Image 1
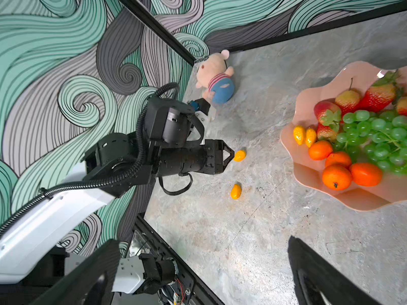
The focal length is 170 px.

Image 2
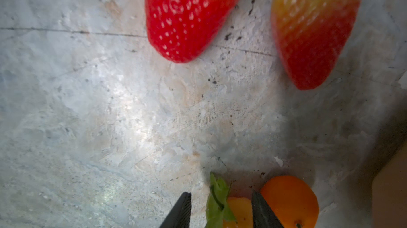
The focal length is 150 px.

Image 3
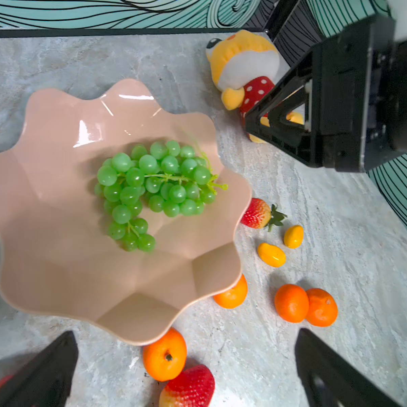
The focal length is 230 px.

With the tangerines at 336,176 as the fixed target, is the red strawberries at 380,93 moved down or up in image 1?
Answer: Down.
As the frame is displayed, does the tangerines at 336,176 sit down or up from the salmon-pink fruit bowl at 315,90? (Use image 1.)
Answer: Down.
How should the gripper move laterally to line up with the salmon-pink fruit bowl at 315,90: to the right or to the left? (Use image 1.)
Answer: Right.
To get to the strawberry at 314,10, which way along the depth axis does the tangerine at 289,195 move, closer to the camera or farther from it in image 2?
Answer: Closer.
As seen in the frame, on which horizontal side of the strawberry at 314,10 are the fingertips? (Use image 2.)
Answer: Left.
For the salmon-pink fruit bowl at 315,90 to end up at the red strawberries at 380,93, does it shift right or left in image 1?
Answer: Right.
